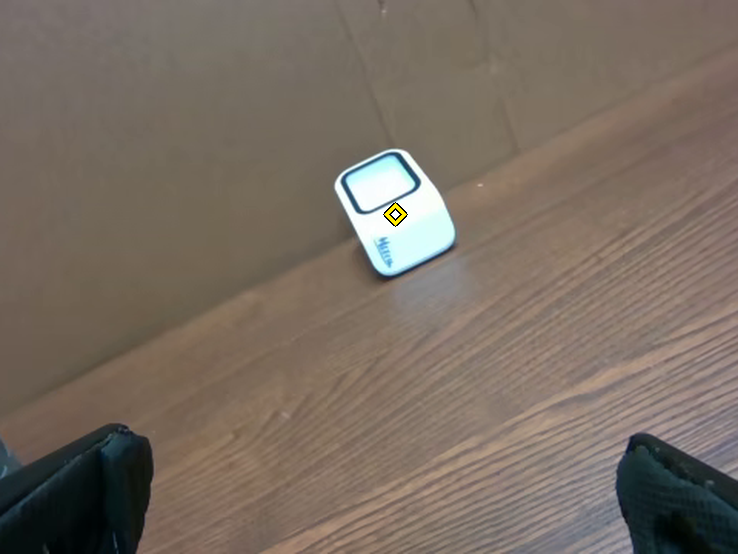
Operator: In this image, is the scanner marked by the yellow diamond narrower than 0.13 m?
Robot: yep
